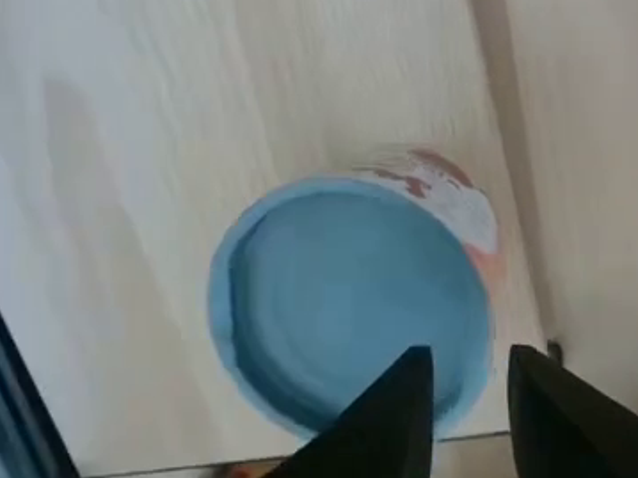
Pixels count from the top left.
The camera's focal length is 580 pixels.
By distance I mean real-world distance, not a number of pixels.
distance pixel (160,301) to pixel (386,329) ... 11.0cm
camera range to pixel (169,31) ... 18.8cm
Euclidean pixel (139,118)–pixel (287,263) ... 9.2cm
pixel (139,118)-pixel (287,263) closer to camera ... pixel (287,263)
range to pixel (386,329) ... 13.3cm
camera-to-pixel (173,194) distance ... 20.3cm
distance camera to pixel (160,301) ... 21.7cm
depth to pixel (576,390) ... 7.9cm
